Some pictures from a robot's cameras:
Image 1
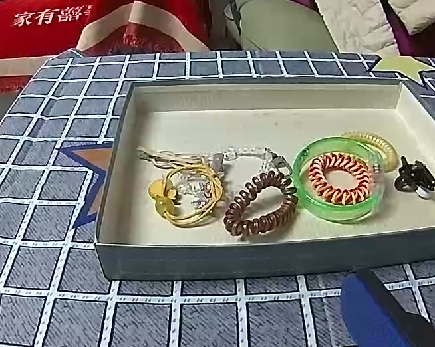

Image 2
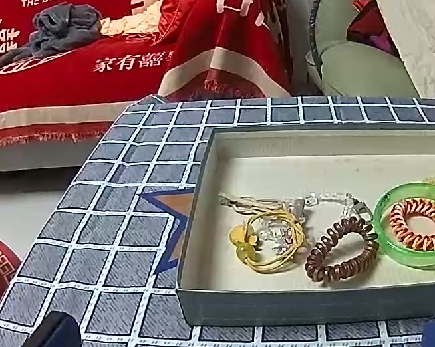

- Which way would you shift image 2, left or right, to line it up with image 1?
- Left.
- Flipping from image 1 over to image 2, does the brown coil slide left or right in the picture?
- Right.
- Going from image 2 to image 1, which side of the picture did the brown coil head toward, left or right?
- Left.
